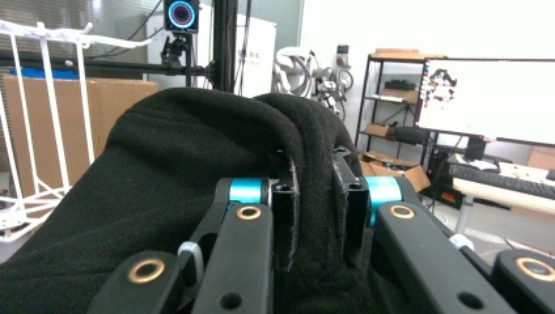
What's the camera depth reading for the black cloth at column 164, row 190 in centimeters? 12.1 centimetres.
i need the depth for pixel column 517, row 105
[centimeters] Its depth is about 123.3 centimetres.
Determine the distance from pixel column 145, row 28 to the black cloth at column 164, row 190. [centimeters] Roughly 264.3 centimetres in a straight line.
Tell me which of pixel column 376, row 138 and pixel column 533, row 182 sits nearer to the lens. It's pixel column 533, row 182.
How much further from the camera does pixel column 145, row 28 appear to be than pixel column 286, row 262 in centimeters? Pixel column 145, row 28 is farther by 221.7 centimetres.
I'd like to know which is nearer the camera: pixel column 77, row 16 or pixel column 240, row 164. Pixel column 240, row 164 is nearer the lens.
How far do you reckon pixel column 533, row 182 is from pixel column 517, row 105 in centimeters? Looks like 34.2 centimetres.
